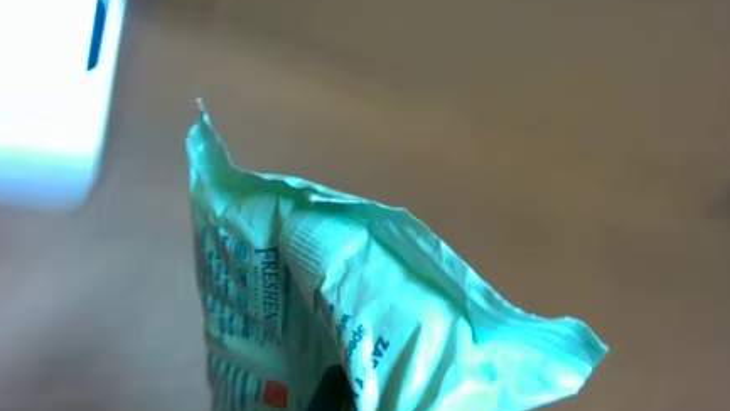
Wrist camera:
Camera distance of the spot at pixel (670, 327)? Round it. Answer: about 53 cm
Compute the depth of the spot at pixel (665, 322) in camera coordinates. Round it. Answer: about 53 cm
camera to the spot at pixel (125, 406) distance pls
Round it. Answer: about 32 cm
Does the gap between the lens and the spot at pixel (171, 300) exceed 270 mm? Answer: yes
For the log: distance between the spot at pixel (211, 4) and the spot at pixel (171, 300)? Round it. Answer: about 22 cm
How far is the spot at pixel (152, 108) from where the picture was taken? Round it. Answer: about 37 cm
